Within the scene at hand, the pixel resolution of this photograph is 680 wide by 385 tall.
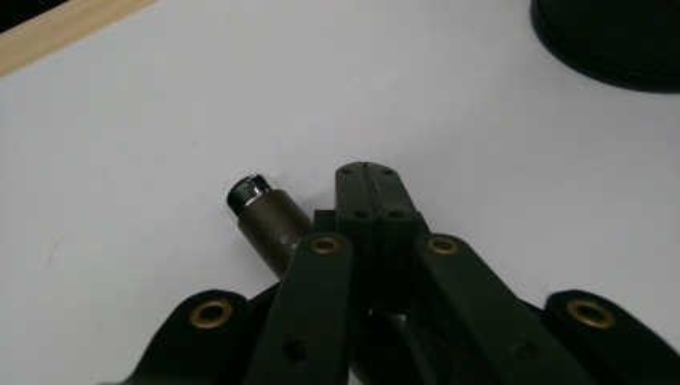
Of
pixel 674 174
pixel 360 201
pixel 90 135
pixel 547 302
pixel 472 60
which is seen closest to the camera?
pixel 547 302

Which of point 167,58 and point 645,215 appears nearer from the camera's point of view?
point 645,215

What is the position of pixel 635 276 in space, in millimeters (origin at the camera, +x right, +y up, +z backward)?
(82, -23, -96)

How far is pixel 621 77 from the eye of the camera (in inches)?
4.80

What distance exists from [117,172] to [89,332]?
2.52 inches

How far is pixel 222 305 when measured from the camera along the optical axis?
6.0 centimetres

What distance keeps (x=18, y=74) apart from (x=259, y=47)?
142 millimetres

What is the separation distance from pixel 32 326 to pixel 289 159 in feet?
0.354

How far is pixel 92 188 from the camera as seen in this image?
0.145m

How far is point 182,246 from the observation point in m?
0.125

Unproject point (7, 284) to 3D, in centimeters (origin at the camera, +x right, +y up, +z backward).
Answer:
(-12.7, -3.5, -13.2)

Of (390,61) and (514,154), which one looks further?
(390,61)

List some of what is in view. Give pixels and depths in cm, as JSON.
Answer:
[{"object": "small grey-brown cylinder", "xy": [268, 222], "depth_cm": 9.3}]

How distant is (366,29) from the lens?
15.8 centimetres

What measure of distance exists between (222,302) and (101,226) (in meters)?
0.105

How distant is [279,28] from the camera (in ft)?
0.554

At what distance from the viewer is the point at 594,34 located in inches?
4.83

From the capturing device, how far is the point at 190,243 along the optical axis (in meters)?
0.125
